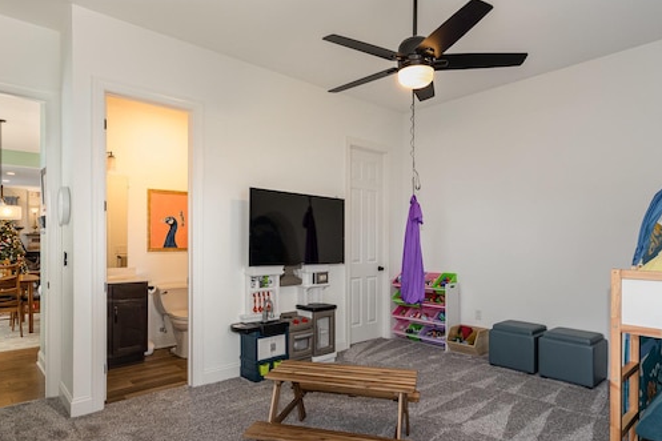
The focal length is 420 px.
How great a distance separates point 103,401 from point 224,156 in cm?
224

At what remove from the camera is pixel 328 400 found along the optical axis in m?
3.27

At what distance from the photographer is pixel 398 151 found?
18.7 ft

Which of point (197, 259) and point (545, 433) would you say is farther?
point (197, 259)

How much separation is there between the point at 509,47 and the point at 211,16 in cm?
253

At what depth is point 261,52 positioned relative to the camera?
3.93 metres

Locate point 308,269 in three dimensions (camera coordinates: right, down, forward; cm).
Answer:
(-24, 53, 448)

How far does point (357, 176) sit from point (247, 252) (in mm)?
1913

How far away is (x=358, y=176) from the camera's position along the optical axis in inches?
210

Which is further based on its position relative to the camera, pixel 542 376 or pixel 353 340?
pixel 353 340

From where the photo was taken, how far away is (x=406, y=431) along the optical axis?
272 centimetres

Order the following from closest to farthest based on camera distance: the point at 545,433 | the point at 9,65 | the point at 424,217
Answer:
the point at 545,433, the point at 9,65, the point at 424,217

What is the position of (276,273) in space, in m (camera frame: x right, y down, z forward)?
(-0.54, 0.53, 4.17)

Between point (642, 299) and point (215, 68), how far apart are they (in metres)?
3.62

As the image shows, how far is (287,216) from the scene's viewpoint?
419 centimetres

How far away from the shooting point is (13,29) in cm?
331

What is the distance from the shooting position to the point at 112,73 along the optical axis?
10.7ft

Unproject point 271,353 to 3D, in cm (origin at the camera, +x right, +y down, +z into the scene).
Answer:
(-55, 123, 381)

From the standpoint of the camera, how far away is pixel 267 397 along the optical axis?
3344 millimetres

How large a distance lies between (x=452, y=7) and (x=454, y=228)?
2.68 m

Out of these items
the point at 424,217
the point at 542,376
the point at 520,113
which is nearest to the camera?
the point at 542,376

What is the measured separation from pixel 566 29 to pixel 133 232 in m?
4.71

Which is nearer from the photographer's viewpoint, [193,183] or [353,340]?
[193,183]
